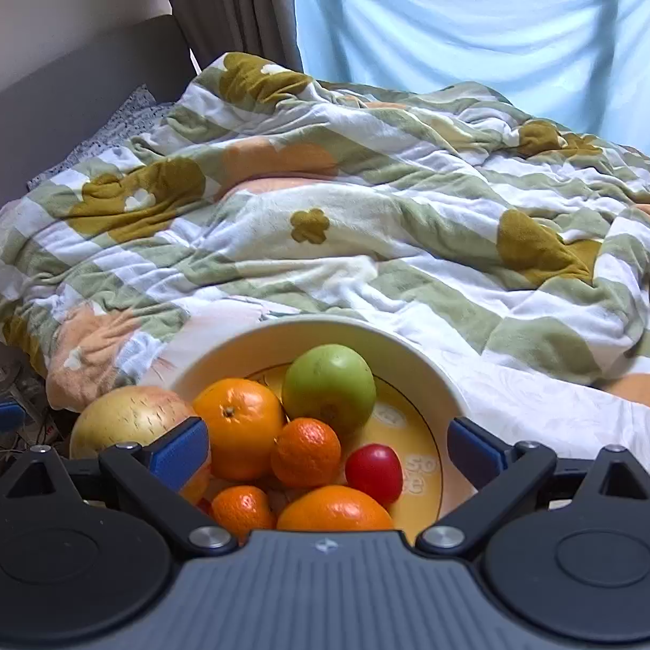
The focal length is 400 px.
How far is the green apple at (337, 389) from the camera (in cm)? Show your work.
Actual size: about 4.9 cm
Endpoints: (287, 371), (374, 403)
Apparent size = sqrt((374 - 287)^2 + (403 - 371)^2) = 93 px
Distance = focal length * actual size / apparent size = 400 * 4.9 / 93 = 21.1 cm
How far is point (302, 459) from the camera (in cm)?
17.7
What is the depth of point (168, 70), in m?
1.12
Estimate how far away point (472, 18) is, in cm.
88.5
